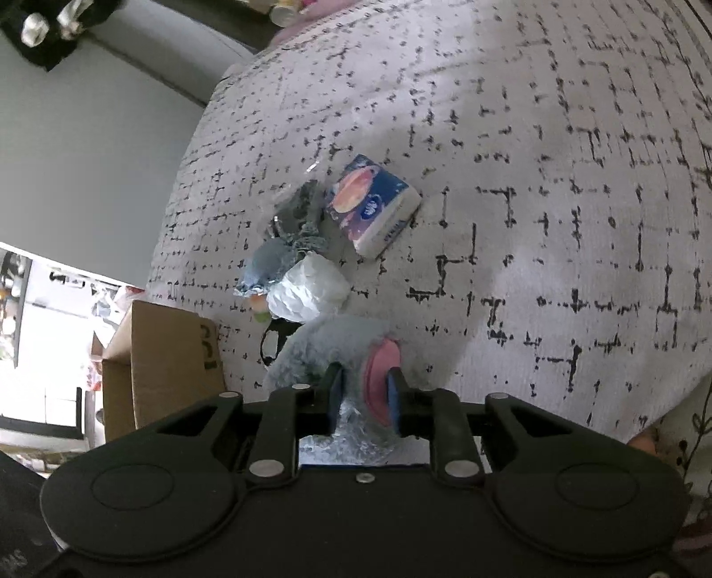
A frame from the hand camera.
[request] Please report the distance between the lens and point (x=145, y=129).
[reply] 41.8in.
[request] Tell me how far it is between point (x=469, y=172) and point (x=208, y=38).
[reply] 49.1in.
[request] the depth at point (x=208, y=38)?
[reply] 33.2in.
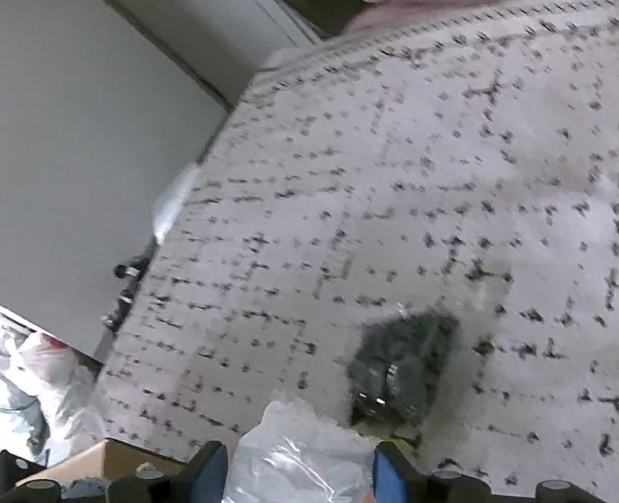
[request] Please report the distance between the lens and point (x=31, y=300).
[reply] 47.2in.
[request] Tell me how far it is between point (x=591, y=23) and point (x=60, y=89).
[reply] 51.3in.
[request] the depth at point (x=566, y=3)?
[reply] 12.9in.
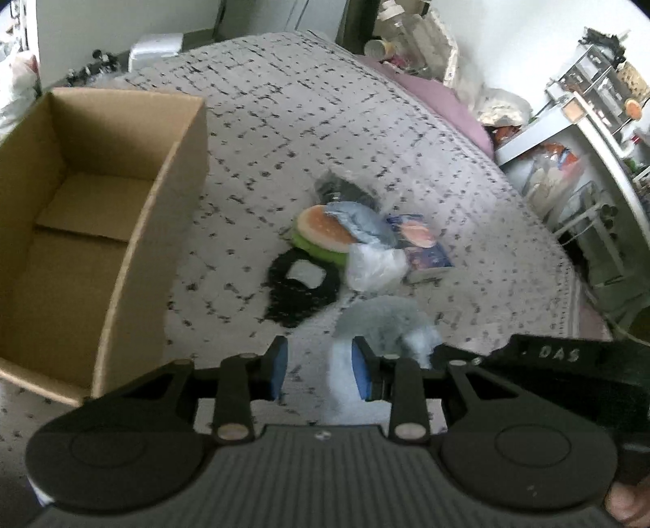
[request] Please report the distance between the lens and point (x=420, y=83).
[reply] 20.4in.
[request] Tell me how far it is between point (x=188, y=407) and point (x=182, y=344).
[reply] 4.8in.
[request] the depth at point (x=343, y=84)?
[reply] 15.4in.
